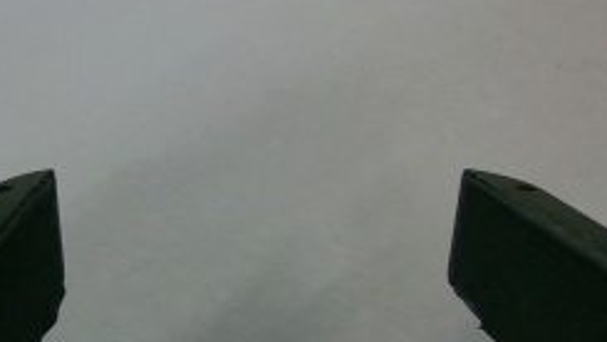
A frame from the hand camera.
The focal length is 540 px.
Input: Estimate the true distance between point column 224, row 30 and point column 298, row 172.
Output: Around 6.6 cm, point to point.
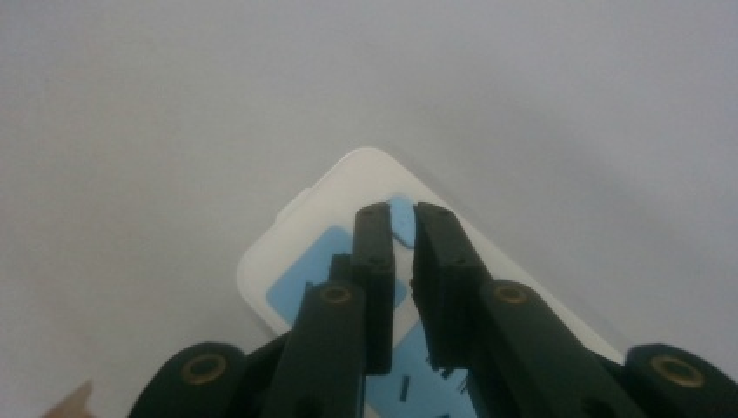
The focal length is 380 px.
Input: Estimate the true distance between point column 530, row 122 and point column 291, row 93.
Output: Around 11.1 cm, point to point.
